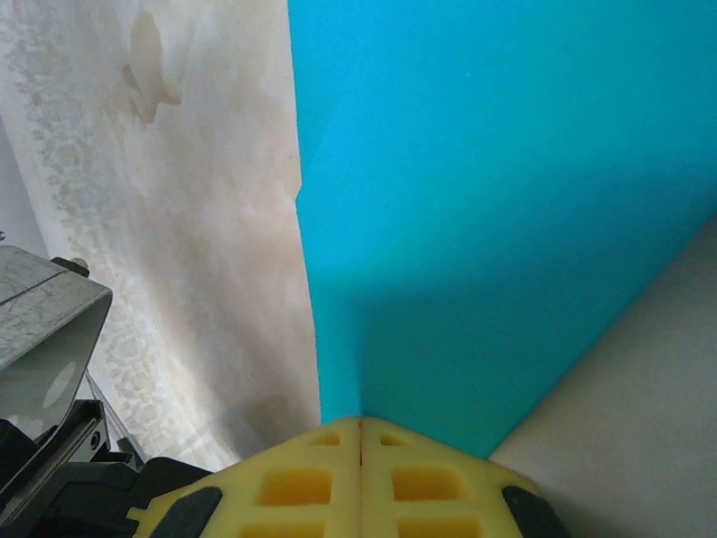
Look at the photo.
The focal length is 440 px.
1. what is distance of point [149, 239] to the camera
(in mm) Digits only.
180
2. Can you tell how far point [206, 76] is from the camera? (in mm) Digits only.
103
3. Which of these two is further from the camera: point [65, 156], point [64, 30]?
point [65, 156]
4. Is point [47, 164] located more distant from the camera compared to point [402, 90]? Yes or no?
yes
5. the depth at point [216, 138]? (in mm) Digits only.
108
